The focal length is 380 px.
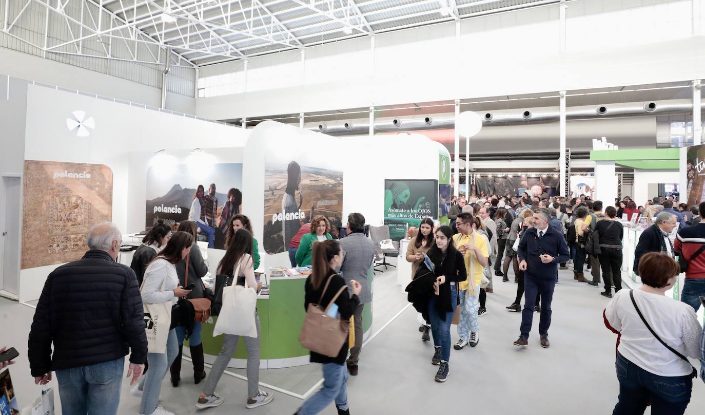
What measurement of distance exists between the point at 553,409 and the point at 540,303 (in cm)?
282

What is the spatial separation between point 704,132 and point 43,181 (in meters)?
15.5

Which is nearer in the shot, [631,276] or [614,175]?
[631,276]

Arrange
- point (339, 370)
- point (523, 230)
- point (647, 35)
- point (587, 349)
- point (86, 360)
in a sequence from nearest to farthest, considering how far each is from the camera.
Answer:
point (86, 360) < point (339, 370) < point (587, 349) < point (523, 230) < point (647, 35)

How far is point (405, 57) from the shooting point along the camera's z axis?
1418 centimetres

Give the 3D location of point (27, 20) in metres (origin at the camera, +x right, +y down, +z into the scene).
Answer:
(-11.34, -6.51, 13.12)

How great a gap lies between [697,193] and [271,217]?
29.8ft

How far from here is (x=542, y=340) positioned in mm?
3914

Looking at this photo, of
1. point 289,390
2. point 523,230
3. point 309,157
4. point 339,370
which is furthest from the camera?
point 309,157

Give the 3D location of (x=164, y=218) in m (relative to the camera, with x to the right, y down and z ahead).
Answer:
(-3.96, 0.23, 7.93)

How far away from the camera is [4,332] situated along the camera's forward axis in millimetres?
4402

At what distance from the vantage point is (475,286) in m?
3.76

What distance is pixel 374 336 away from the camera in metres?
4.22

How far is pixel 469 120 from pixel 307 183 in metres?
4.85

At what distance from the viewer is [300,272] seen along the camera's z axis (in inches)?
141

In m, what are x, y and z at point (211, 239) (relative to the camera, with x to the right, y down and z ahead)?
(-2.64, 0.60, 7.01)

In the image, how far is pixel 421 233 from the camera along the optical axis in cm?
387

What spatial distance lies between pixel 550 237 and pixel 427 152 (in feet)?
18.4

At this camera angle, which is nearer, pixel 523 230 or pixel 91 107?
pixel 523 230

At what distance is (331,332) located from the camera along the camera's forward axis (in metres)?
2.17

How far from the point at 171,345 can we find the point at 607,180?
484 inches

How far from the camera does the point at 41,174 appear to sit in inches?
239

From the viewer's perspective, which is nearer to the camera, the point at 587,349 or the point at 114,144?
the point at 587,349
